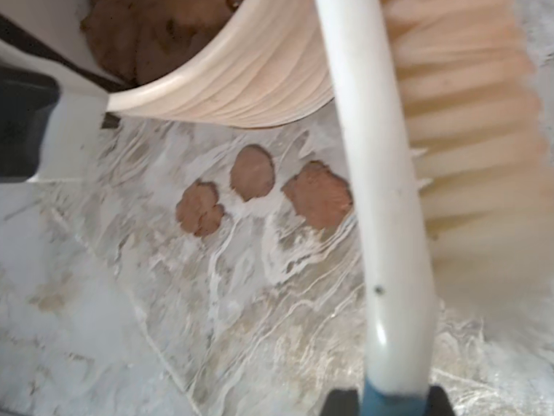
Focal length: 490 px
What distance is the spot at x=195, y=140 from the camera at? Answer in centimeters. Relative to the camera, the spot at x=195, y=140 sits at a depth of 44.3 cm.
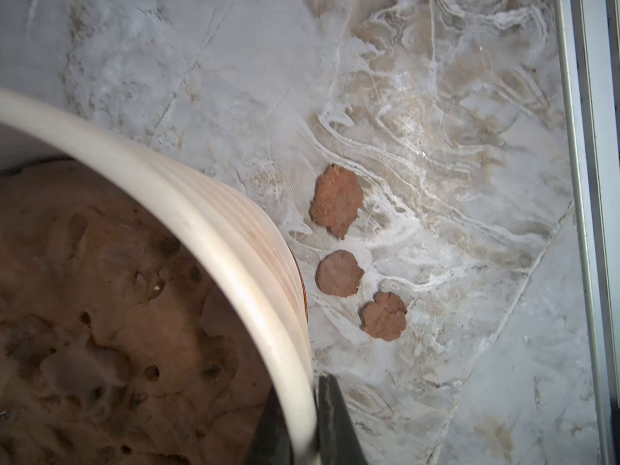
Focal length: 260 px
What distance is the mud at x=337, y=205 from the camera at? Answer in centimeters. Relative to the camera, the mud at x=337, y=205 sits at a depth of 22.7 cm.
